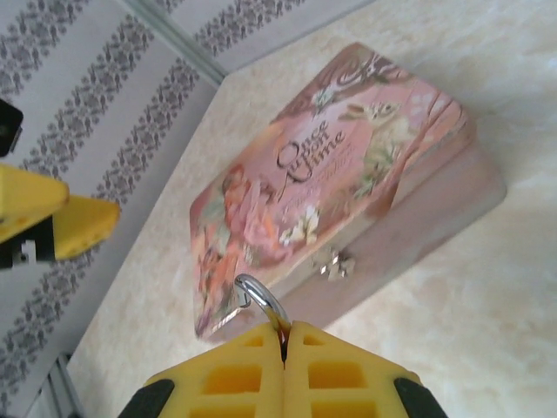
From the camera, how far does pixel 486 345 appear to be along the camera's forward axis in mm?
204

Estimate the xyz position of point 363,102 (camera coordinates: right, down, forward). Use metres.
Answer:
(0.064, -0.084, 0.259)

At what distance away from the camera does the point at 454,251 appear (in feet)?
0.803

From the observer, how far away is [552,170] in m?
0.226

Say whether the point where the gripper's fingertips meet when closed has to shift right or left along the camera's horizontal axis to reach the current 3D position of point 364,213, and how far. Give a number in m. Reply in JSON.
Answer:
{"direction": "right", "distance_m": 0.052}

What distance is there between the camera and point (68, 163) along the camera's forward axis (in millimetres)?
691

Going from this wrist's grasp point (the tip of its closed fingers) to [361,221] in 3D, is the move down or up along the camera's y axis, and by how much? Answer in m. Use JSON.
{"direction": "up", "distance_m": 0.030}

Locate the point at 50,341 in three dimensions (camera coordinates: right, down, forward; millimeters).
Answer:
(-457, 259, 680)

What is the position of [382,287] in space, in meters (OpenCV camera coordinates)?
(0.082, 0.059, 0.270)

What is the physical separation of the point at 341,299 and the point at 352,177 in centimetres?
9.7

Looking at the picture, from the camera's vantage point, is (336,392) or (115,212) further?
(115,212)

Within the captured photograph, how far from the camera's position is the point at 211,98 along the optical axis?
89.1cm

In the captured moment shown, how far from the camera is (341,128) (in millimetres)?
263

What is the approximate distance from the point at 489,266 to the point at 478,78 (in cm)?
17.9

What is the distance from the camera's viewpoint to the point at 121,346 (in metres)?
0.525

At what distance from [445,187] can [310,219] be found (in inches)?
3.49

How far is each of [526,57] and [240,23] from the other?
0.580 m

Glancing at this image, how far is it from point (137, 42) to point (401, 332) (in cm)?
81.4

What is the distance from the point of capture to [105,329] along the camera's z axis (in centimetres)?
59.5

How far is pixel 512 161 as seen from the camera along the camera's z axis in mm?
247

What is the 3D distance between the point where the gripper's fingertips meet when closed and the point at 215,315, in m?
0.178

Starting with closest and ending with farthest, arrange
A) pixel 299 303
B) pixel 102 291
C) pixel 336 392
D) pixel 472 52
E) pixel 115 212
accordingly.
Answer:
pixel 336 392, pixel 299 303, pixel 115 212, pixel 472 52, pixel 102 291

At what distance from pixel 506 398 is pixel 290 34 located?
67.6 cm

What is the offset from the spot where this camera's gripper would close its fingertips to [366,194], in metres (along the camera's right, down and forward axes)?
(0.054, -0.046, 0.119)

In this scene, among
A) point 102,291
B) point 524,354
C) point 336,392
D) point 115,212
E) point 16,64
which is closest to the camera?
point 336,392

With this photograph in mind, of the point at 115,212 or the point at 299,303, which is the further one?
the point at 115,212
